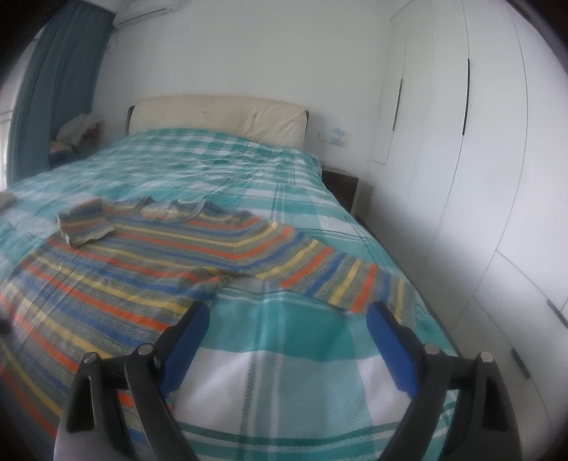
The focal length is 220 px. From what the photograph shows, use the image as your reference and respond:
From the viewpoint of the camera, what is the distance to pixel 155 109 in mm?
1412

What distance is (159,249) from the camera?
0.972ft

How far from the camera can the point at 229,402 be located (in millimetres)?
133

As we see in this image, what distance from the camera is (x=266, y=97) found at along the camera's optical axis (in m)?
1.593

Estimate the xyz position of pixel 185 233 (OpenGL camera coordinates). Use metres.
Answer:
(-0.175, 0.019, -0.350)

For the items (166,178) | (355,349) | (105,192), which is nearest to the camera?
(355,349)

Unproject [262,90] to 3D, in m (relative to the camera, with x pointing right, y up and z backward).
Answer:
(-0.215, 1.348, -1.557)

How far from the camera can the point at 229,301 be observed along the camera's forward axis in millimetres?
238

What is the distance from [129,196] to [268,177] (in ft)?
1.836

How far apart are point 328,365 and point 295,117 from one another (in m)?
1.787

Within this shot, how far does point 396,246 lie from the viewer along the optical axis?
1353mm

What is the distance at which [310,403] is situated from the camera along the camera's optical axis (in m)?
0.144

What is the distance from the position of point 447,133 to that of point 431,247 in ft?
2.159

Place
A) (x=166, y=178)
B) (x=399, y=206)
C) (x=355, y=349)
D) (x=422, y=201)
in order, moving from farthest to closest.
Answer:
(x=399, y=206) > (x=422, y=201) > (x=166, y=178) > (x=355, y=349)

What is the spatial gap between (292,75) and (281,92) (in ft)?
0.650

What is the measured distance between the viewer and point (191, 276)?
247 mm

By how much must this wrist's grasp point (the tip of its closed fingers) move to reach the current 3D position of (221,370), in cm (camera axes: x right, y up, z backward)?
(-5.6, -7.0, -2.8)

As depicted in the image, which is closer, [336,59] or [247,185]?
[247,185]

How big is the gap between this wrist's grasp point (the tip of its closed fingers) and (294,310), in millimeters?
116

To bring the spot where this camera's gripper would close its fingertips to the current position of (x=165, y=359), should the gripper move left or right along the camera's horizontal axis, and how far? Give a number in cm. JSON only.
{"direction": "left", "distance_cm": 4.5}

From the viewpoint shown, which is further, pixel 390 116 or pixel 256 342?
pixel 390 116

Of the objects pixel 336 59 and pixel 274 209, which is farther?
pixel 336 59

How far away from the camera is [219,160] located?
1165 mm

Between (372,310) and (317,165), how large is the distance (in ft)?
5.222

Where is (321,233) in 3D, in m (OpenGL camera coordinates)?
(0.067, 0.022, -0.417)

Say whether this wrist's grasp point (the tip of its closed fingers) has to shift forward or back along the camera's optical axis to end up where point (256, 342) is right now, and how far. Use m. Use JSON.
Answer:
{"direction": "forward", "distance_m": 0.062}

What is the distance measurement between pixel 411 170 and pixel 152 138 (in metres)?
1.926
